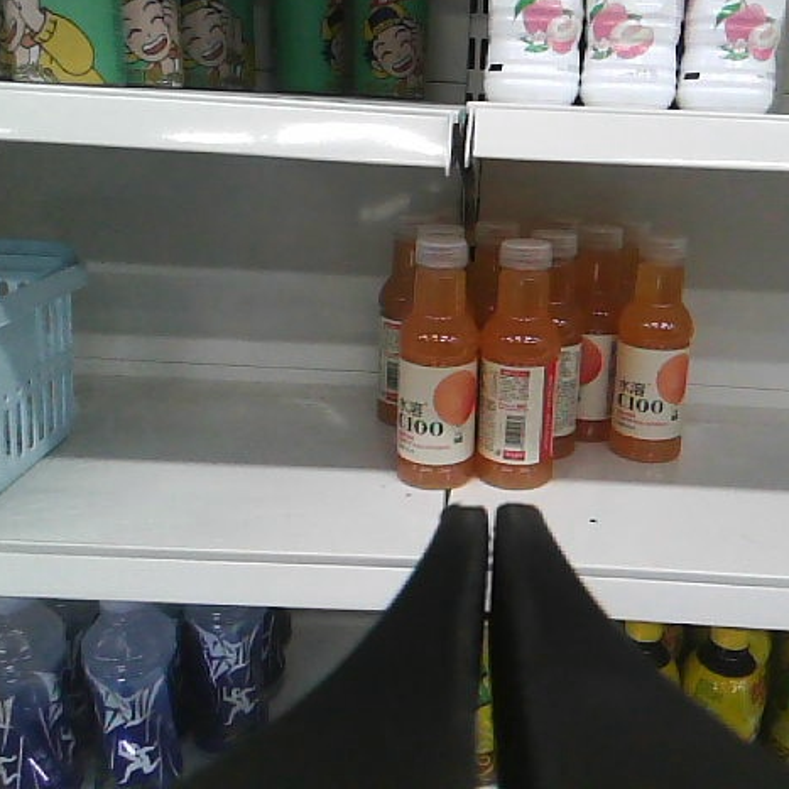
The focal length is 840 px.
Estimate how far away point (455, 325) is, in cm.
63.9
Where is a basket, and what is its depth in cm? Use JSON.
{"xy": [17, 362], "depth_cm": 61.9}
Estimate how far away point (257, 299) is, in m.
0.87
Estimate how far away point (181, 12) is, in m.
0.63
